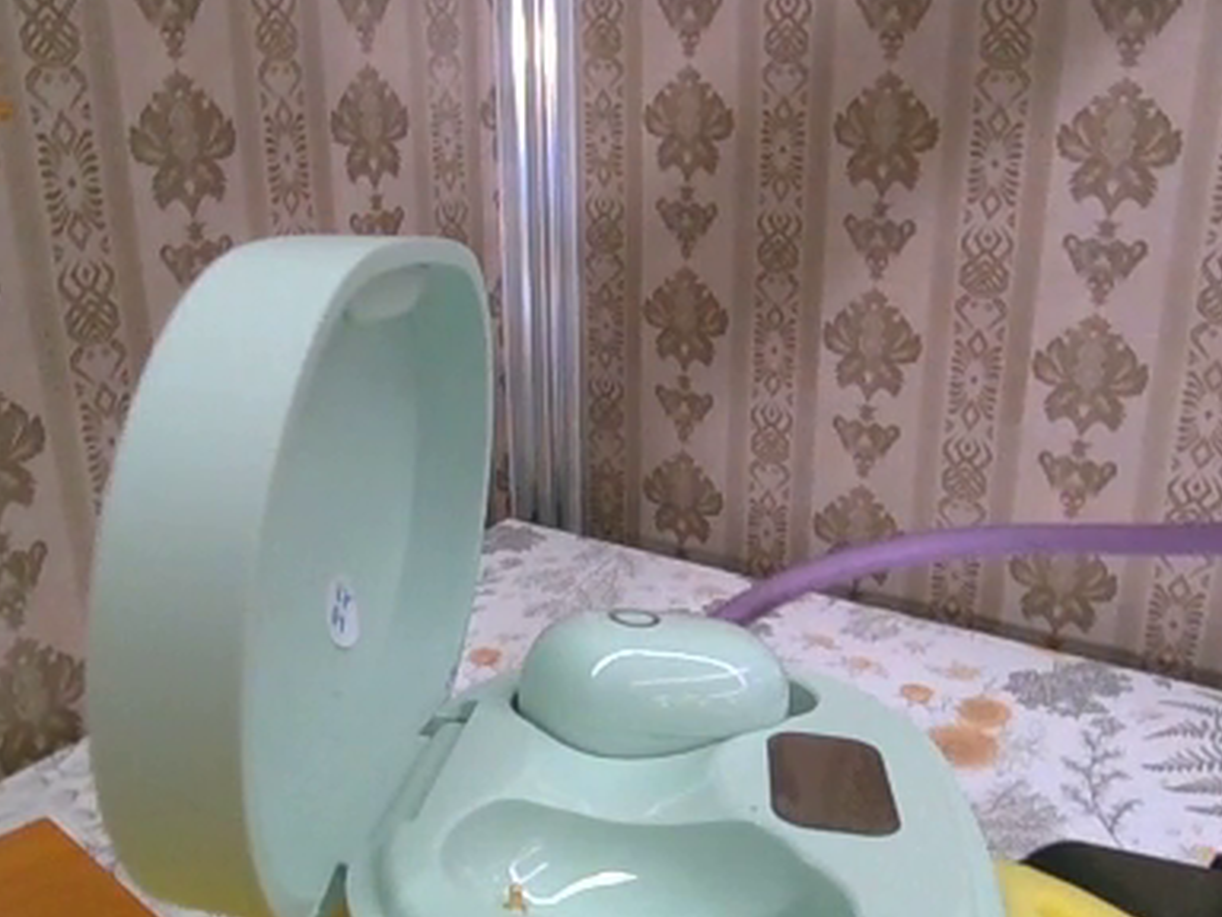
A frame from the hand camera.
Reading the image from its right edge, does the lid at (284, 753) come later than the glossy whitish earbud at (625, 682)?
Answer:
yes
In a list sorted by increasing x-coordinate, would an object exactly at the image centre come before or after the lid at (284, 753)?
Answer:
after
